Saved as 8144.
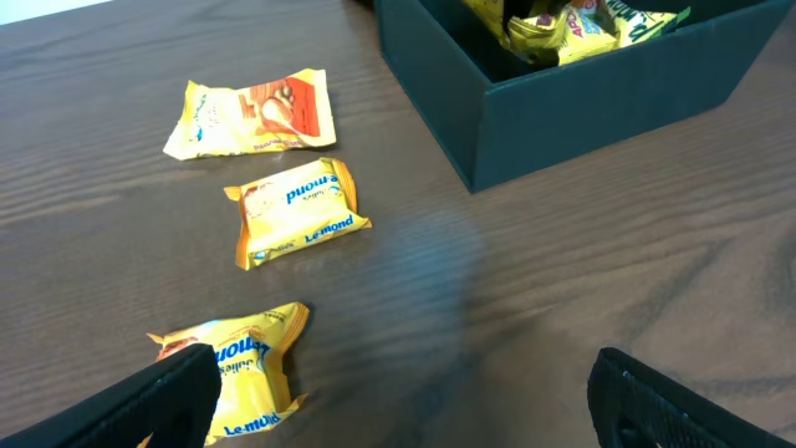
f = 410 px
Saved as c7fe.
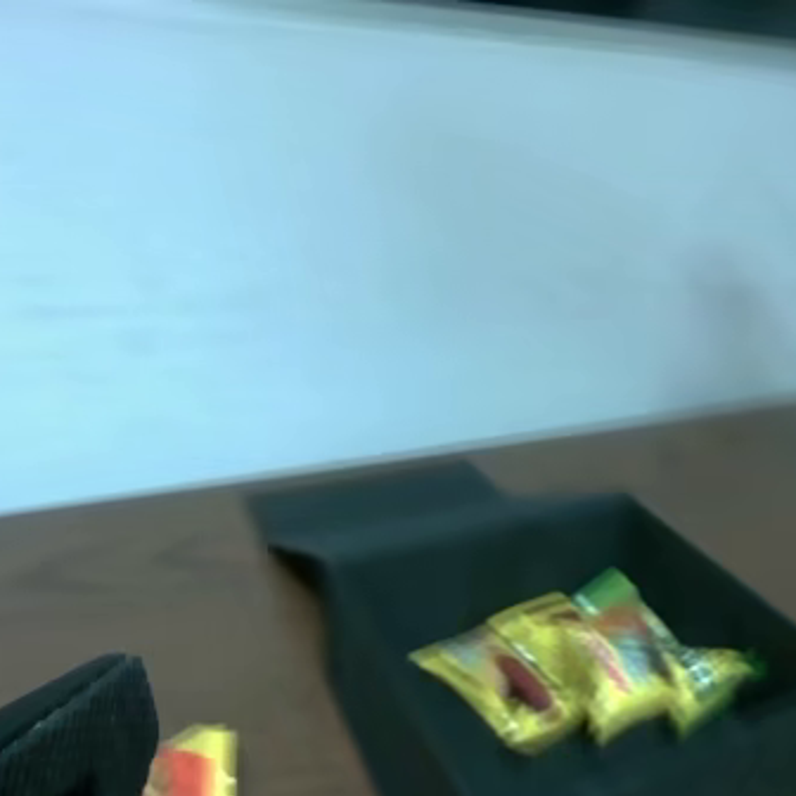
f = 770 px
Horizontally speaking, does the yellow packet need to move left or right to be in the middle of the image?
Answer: left
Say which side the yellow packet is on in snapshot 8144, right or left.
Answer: left
